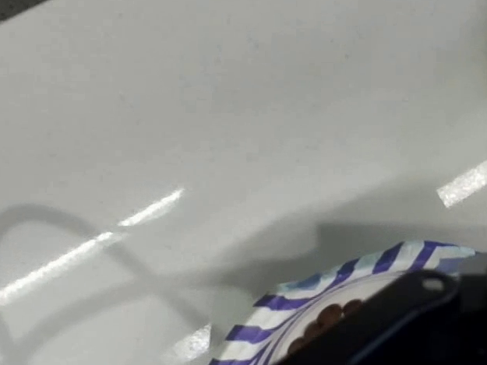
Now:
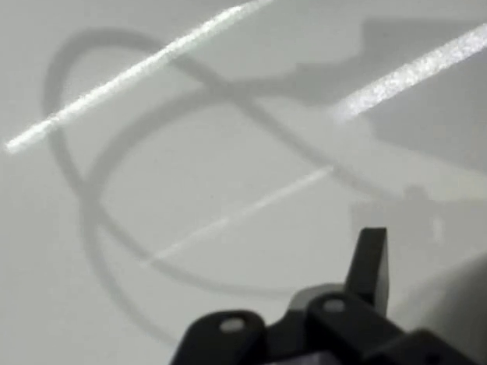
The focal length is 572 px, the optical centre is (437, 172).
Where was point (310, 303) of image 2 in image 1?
on the gripper
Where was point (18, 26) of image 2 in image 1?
out of view
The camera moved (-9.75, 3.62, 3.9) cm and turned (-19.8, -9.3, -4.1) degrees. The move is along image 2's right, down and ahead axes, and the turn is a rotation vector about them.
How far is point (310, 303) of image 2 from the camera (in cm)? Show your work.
Same point in image 1: it moves with the camera, so can't triangulate
Depth by eye: about 11.5 cm
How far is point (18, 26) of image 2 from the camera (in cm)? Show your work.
Same point in image 1: out of view, so can't triangulate
Depth by eye: about 18.5 cm
